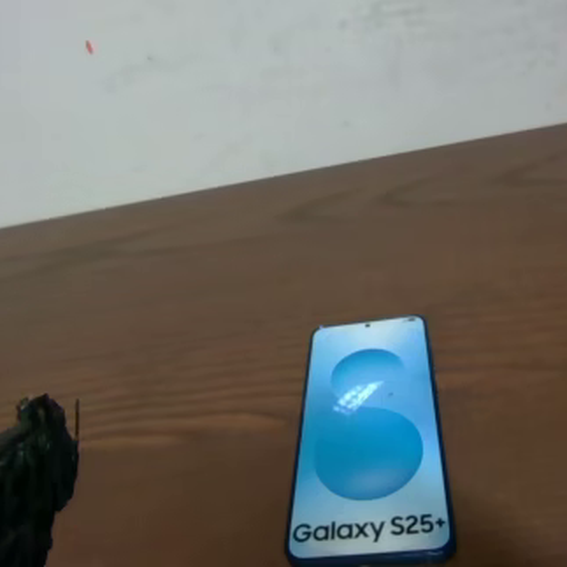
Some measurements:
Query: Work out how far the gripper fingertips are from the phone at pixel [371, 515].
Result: 180 mm
